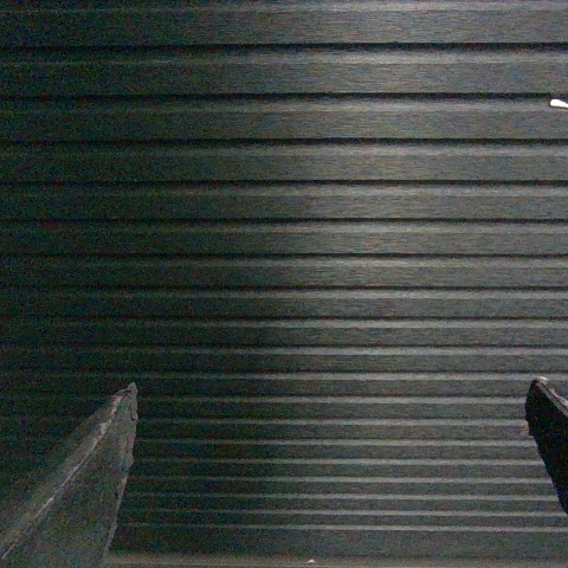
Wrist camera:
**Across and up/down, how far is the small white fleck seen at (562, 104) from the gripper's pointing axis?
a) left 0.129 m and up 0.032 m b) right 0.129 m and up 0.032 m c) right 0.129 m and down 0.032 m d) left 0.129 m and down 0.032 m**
b

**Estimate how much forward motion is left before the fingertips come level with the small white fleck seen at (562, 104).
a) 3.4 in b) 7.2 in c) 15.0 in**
b

